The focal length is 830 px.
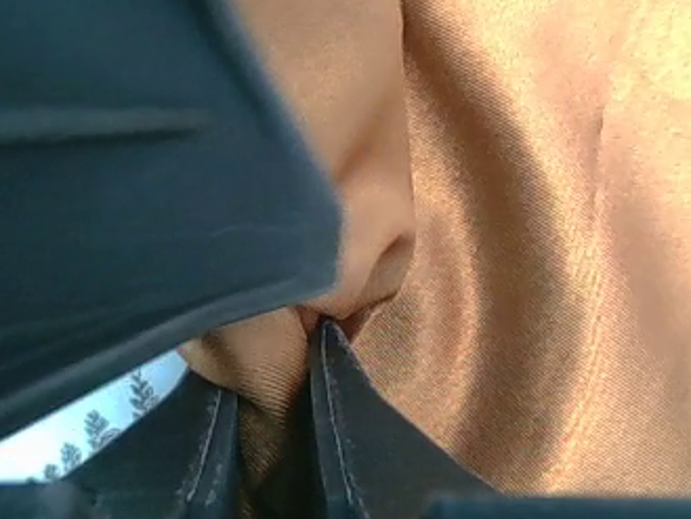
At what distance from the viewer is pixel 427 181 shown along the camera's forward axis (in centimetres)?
15.0

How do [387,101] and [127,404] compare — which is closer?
[387,101]

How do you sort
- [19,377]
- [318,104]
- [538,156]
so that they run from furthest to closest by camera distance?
1. [538,156]
2. [318,104]
3. [19,377]

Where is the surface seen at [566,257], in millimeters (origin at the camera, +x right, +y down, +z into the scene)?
(39, 0, 149)

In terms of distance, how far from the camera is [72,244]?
0.075 metres

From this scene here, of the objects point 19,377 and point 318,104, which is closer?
point 19,377

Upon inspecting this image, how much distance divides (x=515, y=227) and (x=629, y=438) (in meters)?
0.047

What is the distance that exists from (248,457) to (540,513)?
3.39 inches

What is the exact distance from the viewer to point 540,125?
5.73 inches

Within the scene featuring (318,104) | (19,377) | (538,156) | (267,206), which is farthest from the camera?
(538,156)

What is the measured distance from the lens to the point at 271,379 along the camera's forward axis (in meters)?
0.116

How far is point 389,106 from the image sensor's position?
0.136 meters

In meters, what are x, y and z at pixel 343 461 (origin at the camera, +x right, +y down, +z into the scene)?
(0.000, 0.021, 0.086)

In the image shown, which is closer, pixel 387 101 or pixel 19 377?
pixel 19 377

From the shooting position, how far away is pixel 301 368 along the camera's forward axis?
122 millimetres

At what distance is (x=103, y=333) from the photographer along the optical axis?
0.258ft

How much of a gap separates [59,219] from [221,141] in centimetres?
2.1

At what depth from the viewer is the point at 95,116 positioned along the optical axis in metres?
0.073

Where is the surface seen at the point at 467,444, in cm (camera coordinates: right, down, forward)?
(2.3, 3.5, 16.0)

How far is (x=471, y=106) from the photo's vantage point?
5.76 inches

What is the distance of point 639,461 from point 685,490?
1.2 cm

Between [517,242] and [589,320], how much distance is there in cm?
1.9
